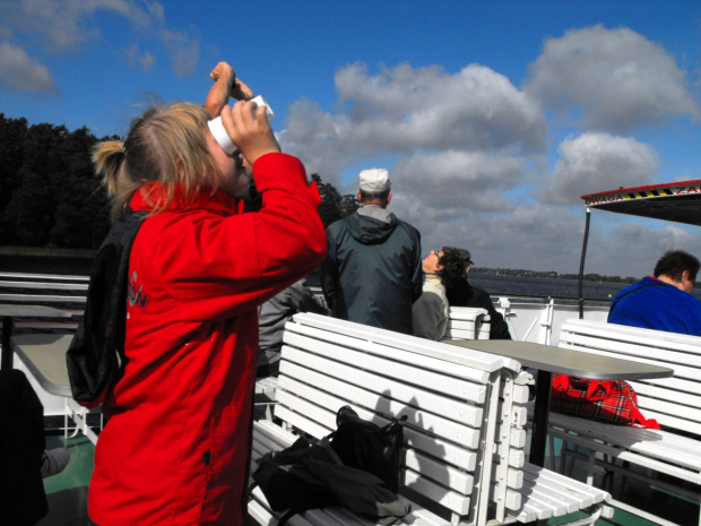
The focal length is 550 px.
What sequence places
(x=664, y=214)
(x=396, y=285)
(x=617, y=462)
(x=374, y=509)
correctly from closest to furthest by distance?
(x=374, y=509) → (x=396, y=285) → (x=617, y=462) → (x=664, y=214)

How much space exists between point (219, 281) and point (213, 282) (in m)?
0.02

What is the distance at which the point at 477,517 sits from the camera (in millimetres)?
2330

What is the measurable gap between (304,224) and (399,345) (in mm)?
1633

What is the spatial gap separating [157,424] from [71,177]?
77.1 m

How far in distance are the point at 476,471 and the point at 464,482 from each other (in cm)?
9

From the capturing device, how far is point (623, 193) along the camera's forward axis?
6.09 metres

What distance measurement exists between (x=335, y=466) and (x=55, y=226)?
7356 centimetres

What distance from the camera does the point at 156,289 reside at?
1.19 m

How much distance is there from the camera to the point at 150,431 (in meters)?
1.21

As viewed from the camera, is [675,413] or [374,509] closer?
[374,509]

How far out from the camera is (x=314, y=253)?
1172 millimetres

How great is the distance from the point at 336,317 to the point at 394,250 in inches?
25.3

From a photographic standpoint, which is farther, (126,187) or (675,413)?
(675,413)

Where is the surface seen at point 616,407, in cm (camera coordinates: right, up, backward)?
(191, -104, -394)

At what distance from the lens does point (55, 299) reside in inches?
175

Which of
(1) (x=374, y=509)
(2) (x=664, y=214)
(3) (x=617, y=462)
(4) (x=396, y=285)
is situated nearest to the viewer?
(1) (x=374, y=509)

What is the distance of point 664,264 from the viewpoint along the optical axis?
479 centimetres

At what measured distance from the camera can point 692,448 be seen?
355 centimetres

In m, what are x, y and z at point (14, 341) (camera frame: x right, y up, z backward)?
(-2.20, -0.51, -3.60)

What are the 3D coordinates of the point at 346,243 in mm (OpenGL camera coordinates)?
(-26, 126, -3617)

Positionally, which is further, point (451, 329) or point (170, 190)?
point (451, 329)

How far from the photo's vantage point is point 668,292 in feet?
15.3
